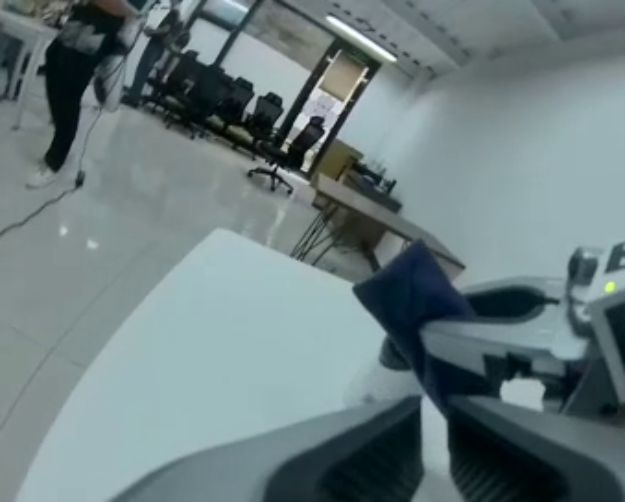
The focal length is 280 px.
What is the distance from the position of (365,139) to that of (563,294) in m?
4.651

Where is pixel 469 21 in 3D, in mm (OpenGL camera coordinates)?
(1413, 2526, -2169)

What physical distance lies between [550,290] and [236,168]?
154.25 inches

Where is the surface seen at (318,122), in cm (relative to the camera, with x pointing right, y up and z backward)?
(-0.2, 167.9, -362.1)

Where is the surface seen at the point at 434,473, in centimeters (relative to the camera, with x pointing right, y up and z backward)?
(9.8, -21.8, -20.6)

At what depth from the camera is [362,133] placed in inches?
170.35

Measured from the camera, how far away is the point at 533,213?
1.124m

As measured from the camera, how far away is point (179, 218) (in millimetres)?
2144

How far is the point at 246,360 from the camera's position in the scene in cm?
28.3

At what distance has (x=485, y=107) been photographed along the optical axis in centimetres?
200.6

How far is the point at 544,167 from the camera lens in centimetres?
114.8

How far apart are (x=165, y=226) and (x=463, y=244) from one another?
78.76 inches

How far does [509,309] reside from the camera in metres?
0.170

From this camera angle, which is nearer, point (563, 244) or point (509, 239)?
point (563, 244)

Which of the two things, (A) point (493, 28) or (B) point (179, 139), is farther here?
(B) point (179, 139)

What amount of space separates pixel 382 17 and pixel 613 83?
351.2 centimetres

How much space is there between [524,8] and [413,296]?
9.592ft

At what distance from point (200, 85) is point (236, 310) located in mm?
4788

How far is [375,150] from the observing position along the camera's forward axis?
4384 millimetres

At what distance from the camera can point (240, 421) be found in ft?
0.717

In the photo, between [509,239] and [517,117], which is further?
[517,117]

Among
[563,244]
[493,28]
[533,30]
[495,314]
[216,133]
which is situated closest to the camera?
[495,314]

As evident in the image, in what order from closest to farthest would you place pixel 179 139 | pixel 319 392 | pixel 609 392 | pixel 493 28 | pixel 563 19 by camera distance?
pixel 609 392 → pixel 319 392 → pixel 563 19 → pixel 493 28 → pixel 179 139
